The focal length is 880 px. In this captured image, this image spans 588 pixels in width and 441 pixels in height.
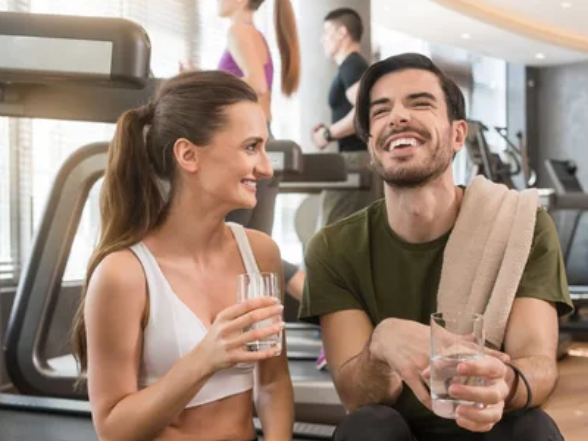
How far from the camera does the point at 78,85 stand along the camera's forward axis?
2.28 metres

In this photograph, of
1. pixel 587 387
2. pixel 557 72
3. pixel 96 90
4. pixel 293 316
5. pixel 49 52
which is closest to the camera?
pixel 49 52

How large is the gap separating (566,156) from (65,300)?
22.2ft

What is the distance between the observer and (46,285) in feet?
10.6

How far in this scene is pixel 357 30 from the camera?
3900 mm

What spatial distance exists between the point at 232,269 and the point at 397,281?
0.33 metres

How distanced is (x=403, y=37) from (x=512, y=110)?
1918mm

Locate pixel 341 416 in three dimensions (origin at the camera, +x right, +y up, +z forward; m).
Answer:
(0.15, -0.62, 2.78)

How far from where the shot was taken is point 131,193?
1.49 m

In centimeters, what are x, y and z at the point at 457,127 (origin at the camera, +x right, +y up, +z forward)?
(32, 18, 172)

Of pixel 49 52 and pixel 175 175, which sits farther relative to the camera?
pixel 49 52

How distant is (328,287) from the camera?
64.8 inches

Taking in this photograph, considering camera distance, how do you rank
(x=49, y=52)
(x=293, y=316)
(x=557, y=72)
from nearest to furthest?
(x=49, y=52) → (x=293, y=316) → (x=557, y=72)

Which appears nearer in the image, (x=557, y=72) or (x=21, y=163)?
(x=21, y=163)

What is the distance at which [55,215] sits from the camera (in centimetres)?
329

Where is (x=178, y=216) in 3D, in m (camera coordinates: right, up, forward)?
(-0.20, 0.01, 1.50)

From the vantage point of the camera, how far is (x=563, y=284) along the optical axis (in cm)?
160

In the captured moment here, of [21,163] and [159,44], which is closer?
[21,163]

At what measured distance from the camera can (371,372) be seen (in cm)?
151

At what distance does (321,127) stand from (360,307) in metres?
2.60

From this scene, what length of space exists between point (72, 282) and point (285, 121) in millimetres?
2770

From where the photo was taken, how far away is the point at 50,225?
3277 millimetres

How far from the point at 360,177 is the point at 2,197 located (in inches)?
65.9
